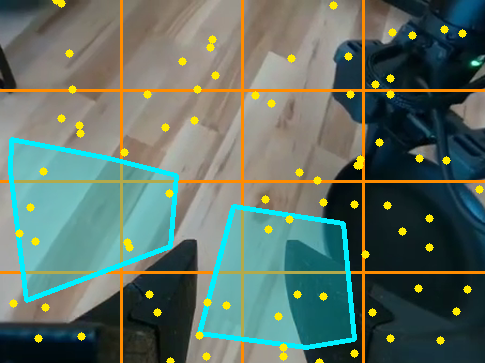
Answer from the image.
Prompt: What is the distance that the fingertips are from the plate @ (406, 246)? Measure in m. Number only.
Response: 0.312

